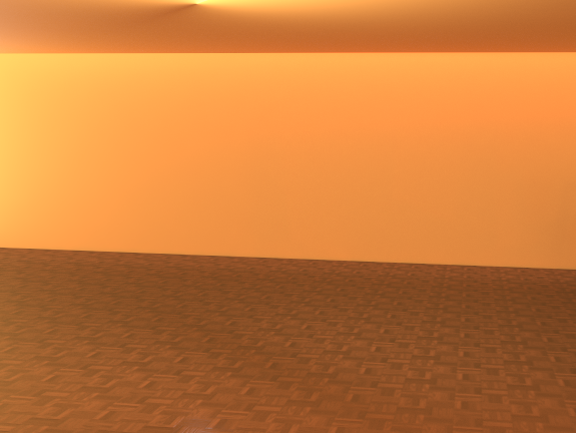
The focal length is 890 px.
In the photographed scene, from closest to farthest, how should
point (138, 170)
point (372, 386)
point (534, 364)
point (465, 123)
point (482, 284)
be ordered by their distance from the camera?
point (372, 386)
point (534, 364)
point (482, 284)
point (465, 123)
point (138, 170)

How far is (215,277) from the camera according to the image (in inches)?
258

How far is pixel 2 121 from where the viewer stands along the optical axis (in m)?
8.10

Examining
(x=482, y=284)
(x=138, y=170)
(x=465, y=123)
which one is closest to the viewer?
(x=482, y=284)

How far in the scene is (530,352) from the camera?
429cm

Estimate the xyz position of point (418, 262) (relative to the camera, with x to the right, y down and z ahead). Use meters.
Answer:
(1.09, 0.38, 7.43)

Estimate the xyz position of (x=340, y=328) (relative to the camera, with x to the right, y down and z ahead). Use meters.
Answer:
(0.28, 0.60, 4.81)

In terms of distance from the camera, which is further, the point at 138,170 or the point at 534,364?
the point at 138,170

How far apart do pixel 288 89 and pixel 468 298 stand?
8.73 feet

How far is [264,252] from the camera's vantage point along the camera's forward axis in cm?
769

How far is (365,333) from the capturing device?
469 cm

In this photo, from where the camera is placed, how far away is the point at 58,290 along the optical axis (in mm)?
5927

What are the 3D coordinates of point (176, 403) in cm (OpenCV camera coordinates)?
(-42, 70, 342)

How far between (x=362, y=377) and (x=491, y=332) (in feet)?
3.95

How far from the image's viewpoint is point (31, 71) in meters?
8.01

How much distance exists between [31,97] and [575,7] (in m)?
5.19

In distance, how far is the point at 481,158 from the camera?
23.8ft

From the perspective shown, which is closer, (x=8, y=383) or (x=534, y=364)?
(x=8, y=383)

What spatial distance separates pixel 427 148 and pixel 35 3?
144 inches

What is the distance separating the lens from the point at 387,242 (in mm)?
7474

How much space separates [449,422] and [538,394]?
1.83 feet

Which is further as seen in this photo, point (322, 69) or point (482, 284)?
point (322, 69)

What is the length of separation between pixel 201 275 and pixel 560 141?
307 cm
